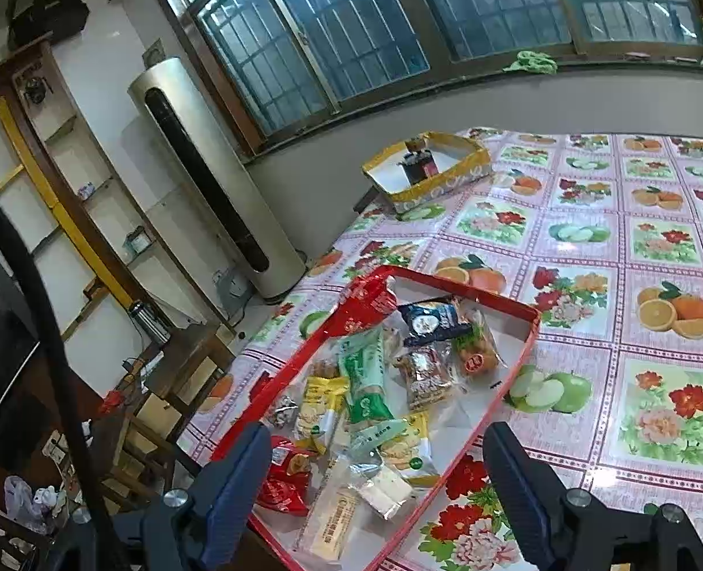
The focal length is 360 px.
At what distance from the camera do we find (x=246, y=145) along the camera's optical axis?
2.05 m

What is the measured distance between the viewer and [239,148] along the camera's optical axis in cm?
208.2

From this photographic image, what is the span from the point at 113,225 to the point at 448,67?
1908 mm

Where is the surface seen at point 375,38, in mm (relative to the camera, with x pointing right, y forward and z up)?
(92, 1468, 1256)

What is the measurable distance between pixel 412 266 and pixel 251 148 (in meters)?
1.97

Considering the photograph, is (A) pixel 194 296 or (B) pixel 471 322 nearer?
(B) pixel 471 322

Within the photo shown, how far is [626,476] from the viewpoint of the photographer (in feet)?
0.54

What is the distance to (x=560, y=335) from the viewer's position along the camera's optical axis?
0.956 ft

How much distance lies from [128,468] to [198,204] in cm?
154.3

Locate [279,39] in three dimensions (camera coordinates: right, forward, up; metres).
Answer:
(-0.439, 1.678, 1.450)

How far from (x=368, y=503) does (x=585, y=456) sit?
16.6 cm

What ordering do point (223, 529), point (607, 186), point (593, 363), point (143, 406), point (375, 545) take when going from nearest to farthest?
1. point (223, 529)
2. point (375, 545)
3. point (593, 363)
4. point (607, 186)
5. point (143, 406)

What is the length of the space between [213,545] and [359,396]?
0.22m

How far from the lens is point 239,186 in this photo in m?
1.94

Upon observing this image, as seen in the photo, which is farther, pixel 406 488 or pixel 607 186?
pixel 607 186

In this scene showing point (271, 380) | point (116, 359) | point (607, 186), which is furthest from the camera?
point (116, 359)

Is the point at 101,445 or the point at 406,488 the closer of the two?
the point at 406,488

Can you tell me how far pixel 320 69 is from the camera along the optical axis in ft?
5.34

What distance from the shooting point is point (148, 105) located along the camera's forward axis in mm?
1549

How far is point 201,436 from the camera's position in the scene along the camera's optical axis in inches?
13.89

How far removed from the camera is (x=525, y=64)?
1.07 meters

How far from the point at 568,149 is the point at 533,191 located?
20.8 centimetres

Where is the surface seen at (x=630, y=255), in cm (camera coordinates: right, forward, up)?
(32.1, 31.8, 4.8)
